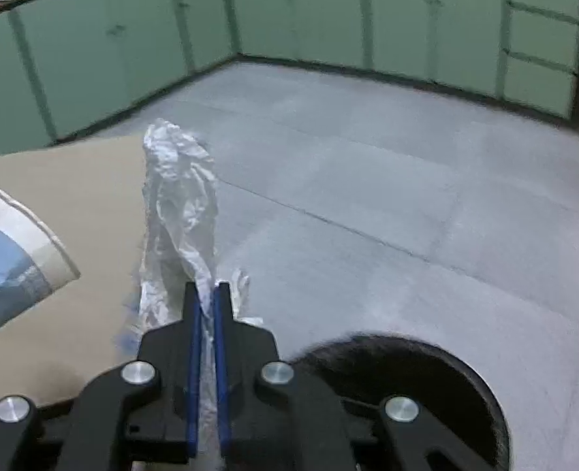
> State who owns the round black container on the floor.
I can't tell from the photo who owns the round black container.
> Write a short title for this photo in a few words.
Gripper holding crumpled white plastic
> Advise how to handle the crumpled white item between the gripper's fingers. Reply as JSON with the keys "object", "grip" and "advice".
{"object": "crumpled white plastic", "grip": "gentle but secure pinch", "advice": "Move it slowly, since it is thin and light and could slip or tear."}
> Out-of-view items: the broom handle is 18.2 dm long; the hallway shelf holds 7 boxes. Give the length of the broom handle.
The broom handle is 18.2 dm long.
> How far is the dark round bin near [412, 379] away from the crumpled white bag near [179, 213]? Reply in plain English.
The vector from the dark round bin near [412, 379] to the crumpled white bag near [179, 213] has a length of 0.48 metres.
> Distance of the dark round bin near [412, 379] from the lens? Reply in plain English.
The range from the camera to the dark round bin near [412, 379] is 0.51 metres.
